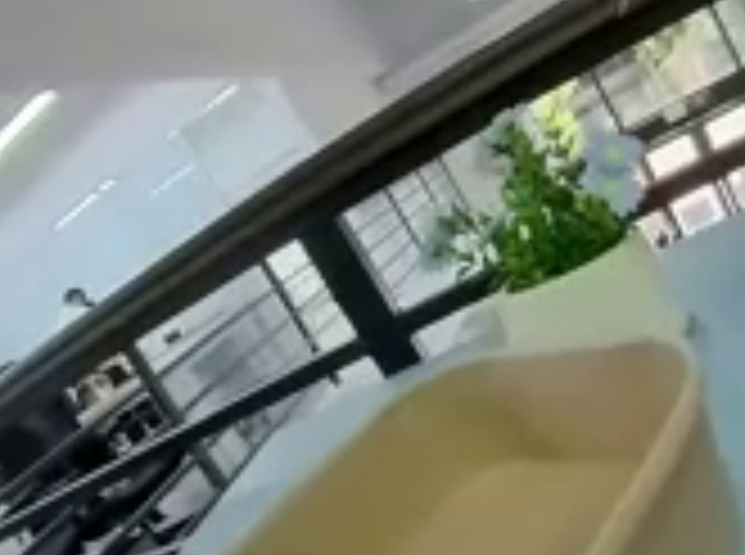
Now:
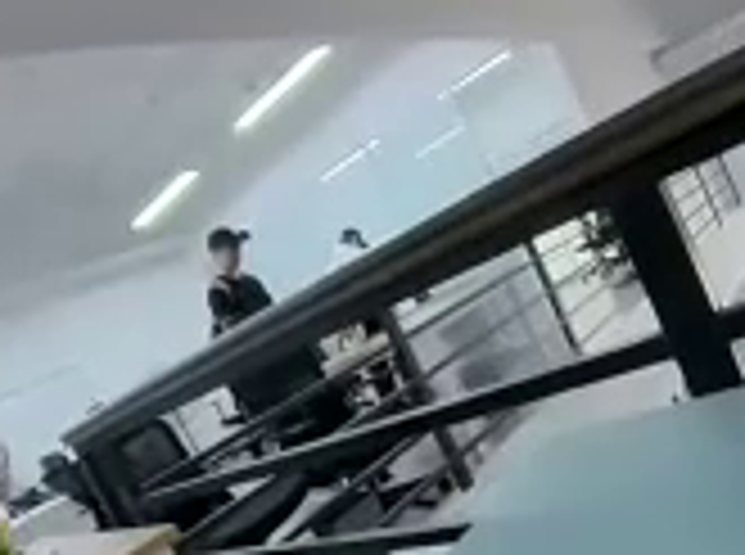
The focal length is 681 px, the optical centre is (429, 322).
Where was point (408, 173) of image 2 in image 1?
[144, 213]
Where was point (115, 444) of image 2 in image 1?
out of view
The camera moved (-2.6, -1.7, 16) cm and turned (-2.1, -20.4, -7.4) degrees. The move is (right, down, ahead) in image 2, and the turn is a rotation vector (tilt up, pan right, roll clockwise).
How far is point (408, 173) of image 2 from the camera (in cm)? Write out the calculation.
Match in image 1: (144, 213)
Lens distortion: too large to triangulate
Depth ≈ 522.9 cm
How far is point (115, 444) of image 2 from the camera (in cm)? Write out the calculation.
Match in image 1: out of view, so can't triangulate
Depth ≈ 158.0 cm
